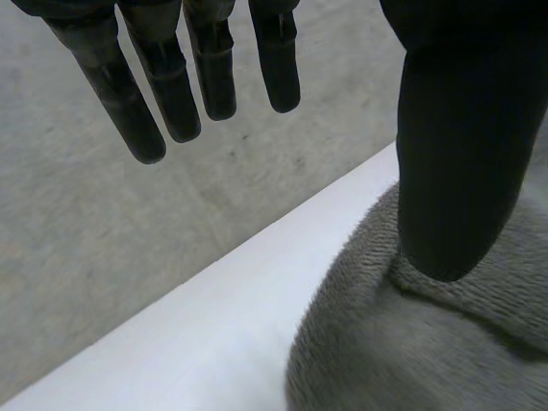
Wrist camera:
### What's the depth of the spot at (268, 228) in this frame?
About 71.4 centimeters from the camera.

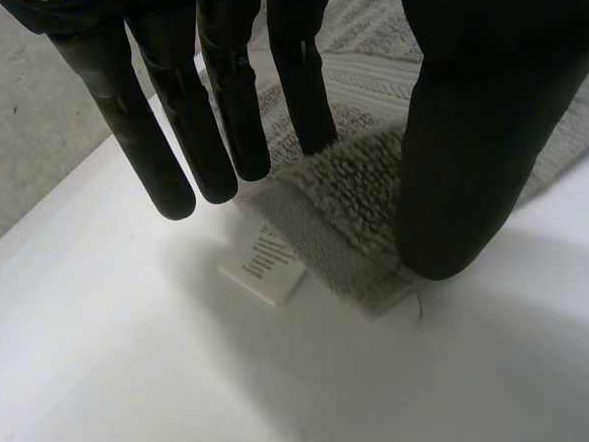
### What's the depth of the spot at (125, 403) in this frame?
About 13.8 centimeters from the camera.

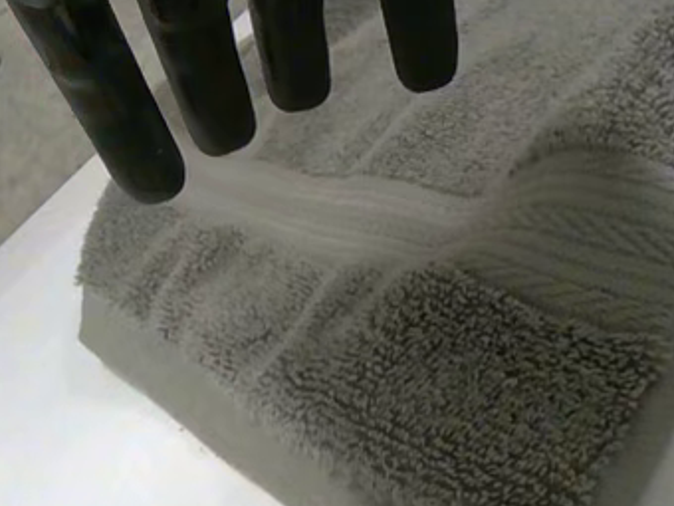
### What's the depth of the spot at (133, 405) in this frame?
About 28.7 centimeters from the camera.

